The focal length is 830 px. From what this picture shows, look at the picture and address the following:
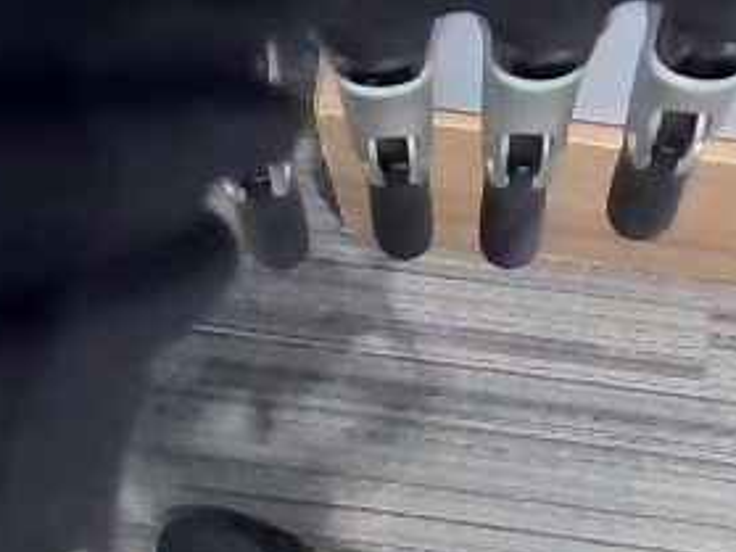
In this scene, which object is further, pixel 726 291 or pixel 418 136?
pixel 726 291

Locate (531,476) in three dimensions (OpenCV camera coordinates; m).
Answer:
(0.121, 0.148, 0.598)

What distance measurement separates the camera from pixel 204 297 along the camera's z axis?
77mm

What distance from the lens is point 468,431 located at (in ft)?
1.990

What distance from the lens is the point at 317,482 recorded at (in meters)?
0.601

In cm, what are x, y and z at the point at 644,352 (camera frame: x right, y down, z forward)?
(20.7, 5.8, 61.5)

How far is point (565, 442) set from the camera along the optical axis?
1.977 ft

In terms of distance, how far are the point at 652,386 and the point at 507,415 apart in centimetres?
11.0

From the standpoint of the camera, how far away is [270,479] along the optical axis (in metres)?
0.603

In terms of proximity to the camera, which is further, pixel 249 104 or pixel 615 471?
pixel 615 471

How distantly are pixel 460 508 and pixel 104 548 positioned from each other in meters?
0.544

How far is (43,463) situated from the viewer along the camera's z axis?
0.066 meters

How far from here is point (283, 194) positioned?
189 millimetres

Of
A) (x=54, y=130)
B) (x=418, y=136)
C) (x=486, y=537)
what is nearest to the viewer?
(x=54, y=130)

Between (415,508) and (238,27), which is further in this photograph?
(415,508)

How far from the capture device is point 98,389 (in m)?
0.069

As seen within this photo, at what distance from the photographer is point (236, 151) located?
0.075 m

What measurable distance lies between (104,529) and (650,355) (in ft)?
1.929

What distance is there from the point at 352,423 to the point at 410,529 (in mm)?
89

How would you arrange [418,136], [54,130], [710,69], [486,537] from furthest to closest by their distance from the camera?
1. [486,537]
2. [418,136]
3. [710,69]
4. [54,130]

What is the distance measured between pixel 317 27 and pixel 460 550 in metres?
0.555

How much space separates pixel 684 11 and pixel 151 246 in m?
0.070

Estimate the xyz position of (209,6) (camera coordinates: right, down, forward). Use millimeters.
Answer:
(-12, -21, 68)
